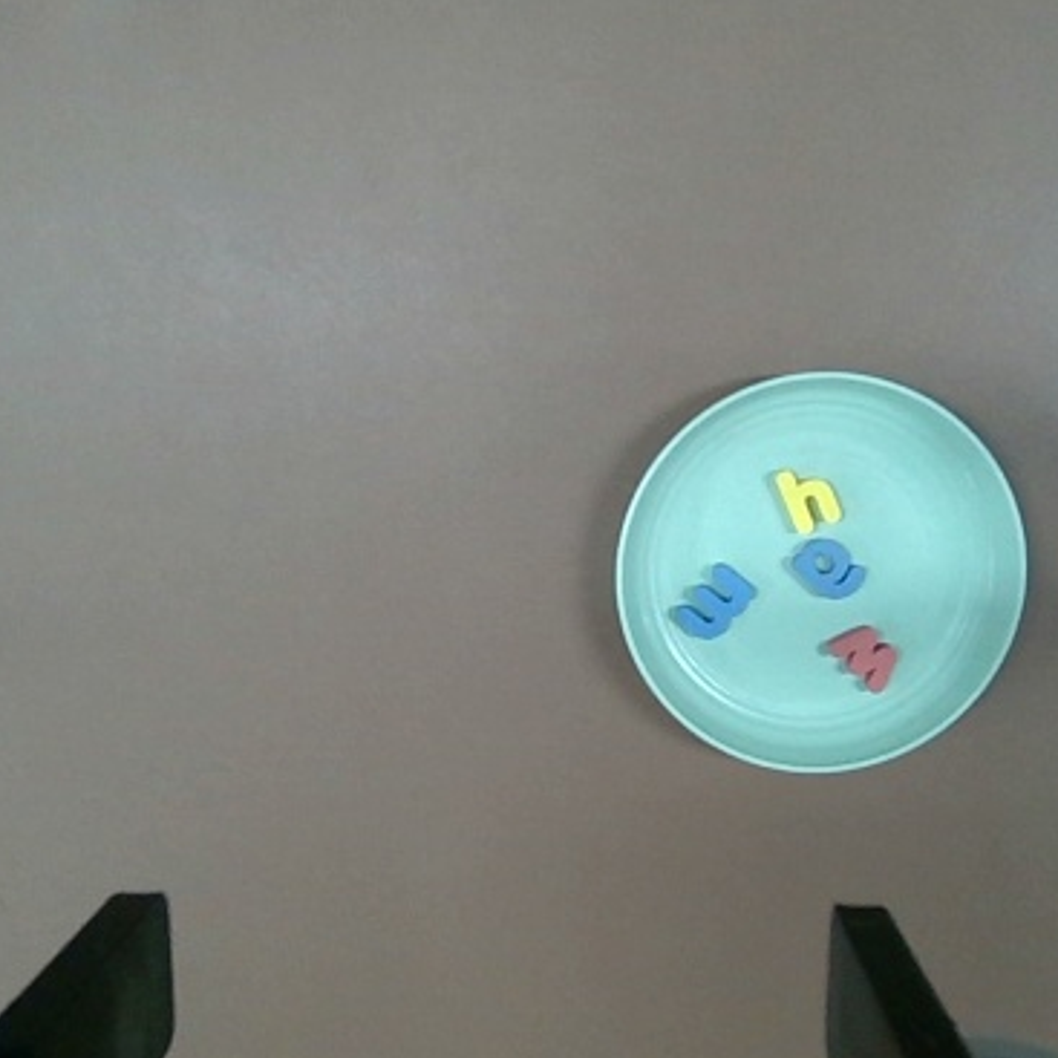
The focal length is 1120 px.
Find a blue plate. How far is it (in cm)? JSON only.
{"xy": [825, 540], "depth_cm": 55.8}
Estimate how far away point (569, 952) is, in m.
0.608
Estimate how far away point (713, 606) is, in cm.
56.5
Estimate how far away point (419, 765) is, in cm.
59.3
